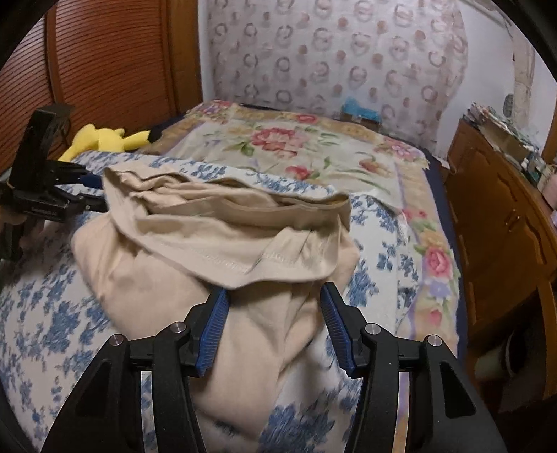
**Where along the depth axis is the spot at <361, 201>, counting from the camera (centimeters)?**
24.0 centimeters

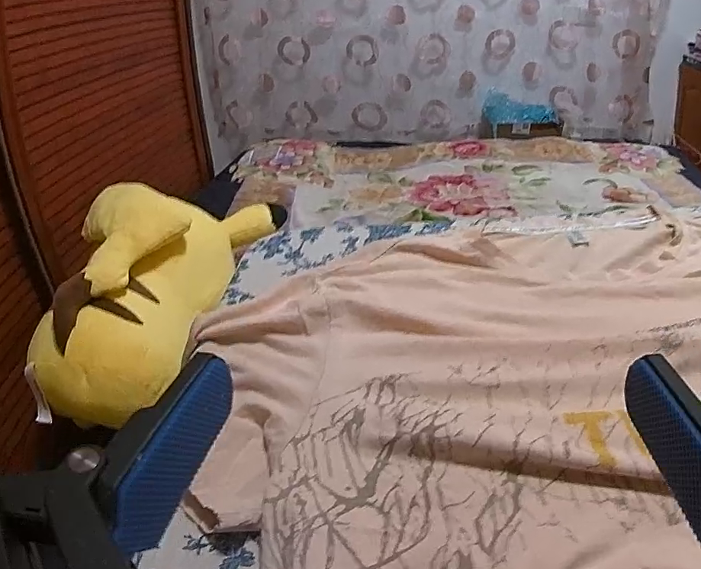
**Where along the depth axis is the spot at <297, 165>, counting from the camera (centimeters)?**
135.1 centimeters

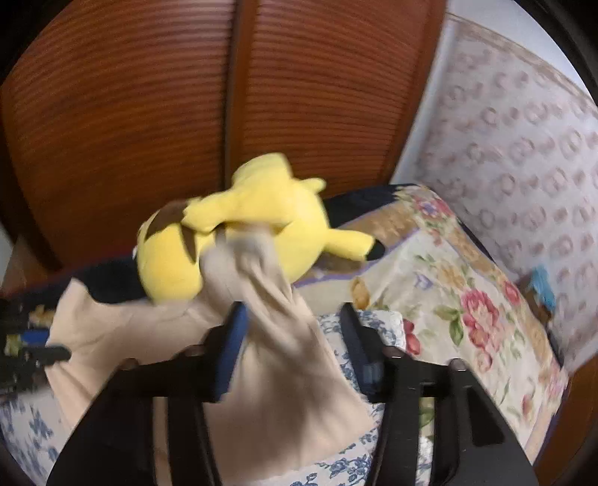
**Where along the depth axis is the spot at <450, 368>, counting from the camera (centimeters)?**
6.4 centimeters

